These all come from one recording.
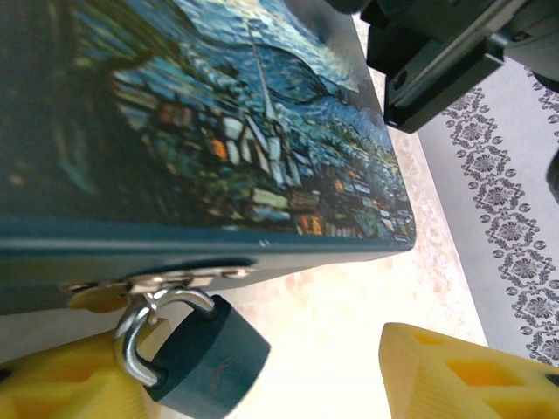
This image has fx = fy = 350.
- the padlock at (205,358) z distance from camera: 7.3 cm
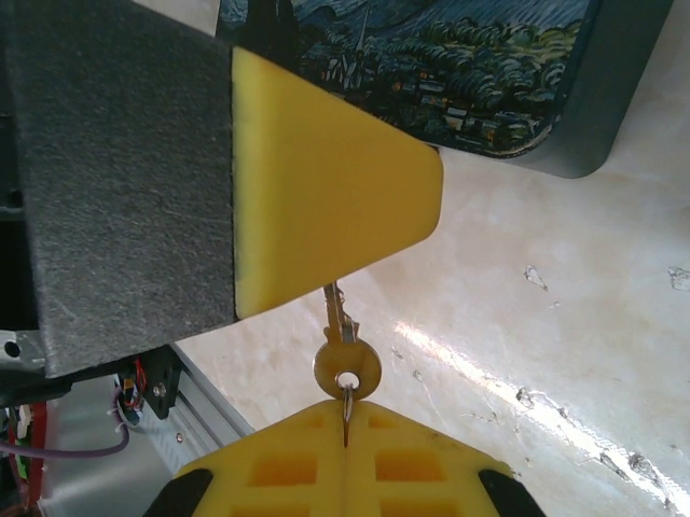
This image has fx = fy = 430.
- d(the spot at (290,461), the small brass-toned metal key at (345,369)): 2.8 cm
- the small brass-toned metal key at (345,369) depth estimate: 9.6 cm
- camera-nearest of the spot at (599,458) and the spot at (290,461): The spot at (290,461)
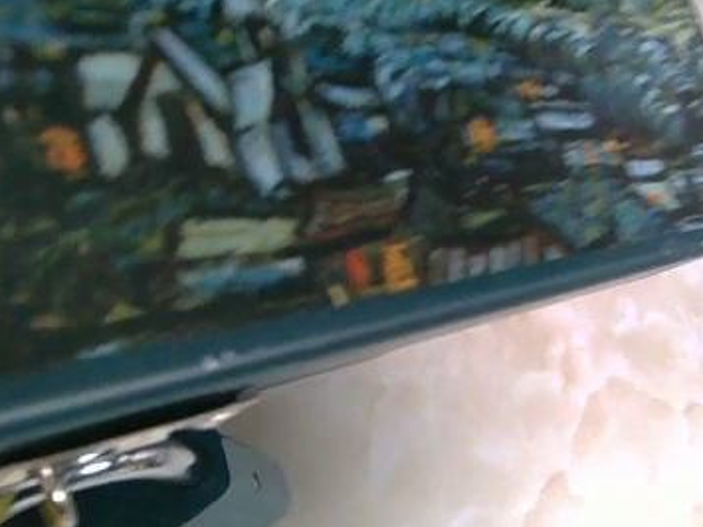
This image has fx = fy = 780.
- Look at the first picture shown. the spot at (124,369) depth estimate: 6.7 cm
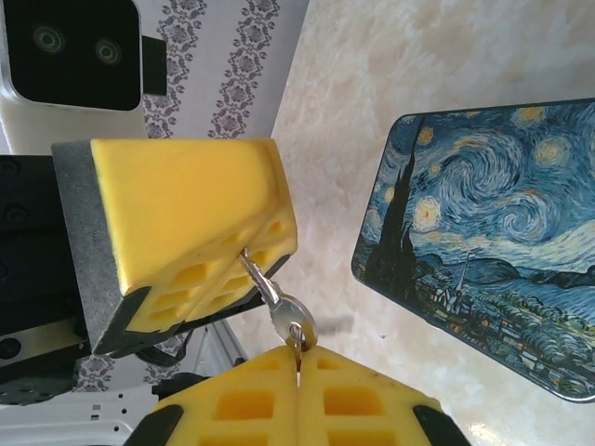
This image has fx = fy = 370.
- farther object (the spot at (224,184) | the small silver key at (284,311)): The small silver key at (284,311)
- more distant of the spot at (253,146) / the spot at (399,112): The spot at (399,112)
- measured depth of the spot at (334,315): 41.8 cm
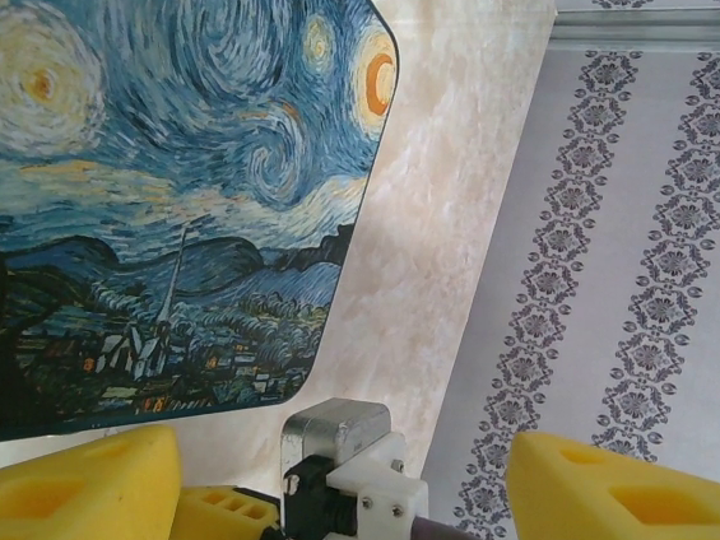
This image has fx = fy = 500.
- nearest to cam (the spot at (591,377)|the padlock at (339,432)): The padlock at (339,432)
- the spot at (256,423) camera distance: 28.6 cm
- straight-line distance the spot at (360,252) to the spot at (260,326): 20.6 cm
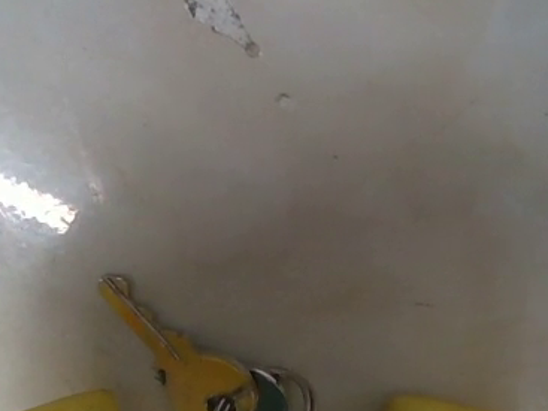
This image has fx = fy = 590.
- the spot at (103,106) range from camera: 7.9 cm
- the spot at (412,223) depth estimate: 8.2 cm
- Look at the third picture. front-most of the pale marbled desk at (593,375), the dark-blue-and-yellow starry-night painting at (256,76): The dark-blue-and-yellow starry-night painting
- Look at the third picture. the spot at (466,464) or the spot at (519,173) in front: The spot at (519,173)
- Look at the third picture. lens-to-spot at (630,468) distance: 17.9 cm
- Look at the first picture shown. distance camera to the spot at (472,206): 57.4 cm
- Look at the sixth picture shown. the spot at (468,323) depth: 8.7 cm
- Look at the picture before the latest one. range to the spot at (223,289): 12.6 cm
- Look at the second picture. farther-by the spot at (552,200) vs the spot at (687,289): 2.9 cm
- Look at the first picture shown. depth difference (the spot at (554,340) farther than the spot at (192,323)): 41.4 cm
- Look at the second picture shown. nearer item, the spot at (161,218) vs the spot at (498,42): The spot at (161,218)
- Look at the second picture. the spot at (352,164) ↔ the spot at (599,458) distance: 17.6 cm
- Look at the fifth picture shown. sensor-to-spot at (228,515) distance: 20.9 cm
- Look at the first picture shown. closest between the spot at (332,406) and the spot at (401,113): The spot at (401,113)
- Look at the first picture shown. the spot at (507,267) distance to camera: 53.7 cm
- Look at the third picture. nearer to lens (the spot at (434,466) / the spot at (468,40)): The spot at (468,40)
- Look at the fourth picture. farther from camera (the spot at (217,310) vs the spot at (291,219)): The spot at (217,310)
